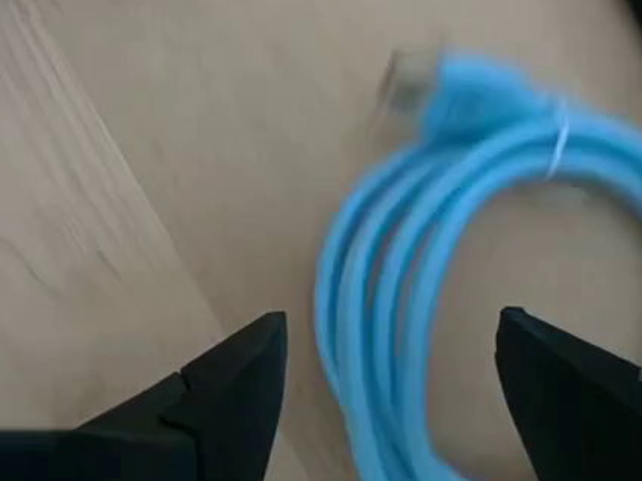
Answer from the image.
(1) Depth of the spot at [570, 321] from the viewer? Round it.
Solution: 6 inches
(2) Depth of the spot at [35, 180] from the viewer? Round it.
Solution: 5 inches
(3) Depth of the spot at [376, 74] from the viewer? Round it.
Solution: 6 inches
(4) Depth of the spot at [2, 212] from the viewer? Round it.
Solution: 5 inches
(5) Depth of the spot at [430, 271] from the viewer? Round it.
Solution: 5 inches
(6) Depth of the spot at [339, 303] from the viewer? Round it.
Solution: 5 inches
